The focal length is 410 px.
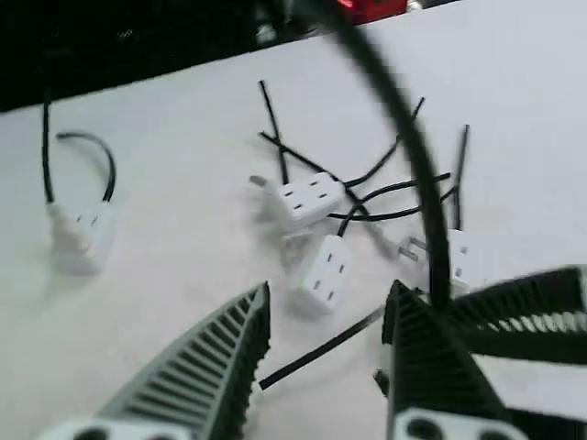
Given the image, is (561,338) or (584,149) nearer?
(561,338)

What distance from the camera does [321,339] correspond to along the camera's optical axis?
10.41 inches

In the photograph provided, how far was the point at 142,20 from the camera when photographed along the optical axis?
60.3 centimetres

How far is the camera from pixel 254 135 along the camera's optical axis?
38.3 cm

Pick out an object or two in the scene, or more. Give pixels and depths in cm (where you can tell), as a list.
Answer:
- thick black cord (390, 101)
- white outlet block (324, 272): 26.2 cm
- white counter (183, 166): 36.0 cm

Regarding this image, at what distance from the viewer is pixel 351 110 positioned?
402mm

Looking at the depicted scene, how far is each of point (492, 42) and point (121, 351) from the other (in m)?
0.488

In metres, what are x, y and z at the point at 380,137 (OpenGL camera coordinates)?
(0.079, 0.075, -0.378)

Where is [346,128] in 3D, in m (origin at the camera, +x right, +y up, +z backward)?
(0.049, 0.085, -0.386)

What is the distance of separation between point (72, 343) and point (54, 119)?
0.785 feet

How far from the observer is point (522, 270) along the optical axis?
29.2cm

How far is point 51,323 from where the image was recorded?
10.91 inches

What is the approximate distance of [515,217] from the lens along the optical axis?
32.0cm

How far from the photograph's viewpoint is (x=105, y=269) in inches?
11.83

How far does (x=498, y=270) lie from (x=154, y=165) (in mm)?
286

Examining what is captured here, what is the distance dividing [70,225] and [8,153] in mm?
165

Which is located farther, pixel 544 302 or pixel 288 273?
pixel 288 273

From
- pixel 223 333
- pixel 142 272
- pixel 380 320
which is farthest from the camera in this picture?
pixel 142 272
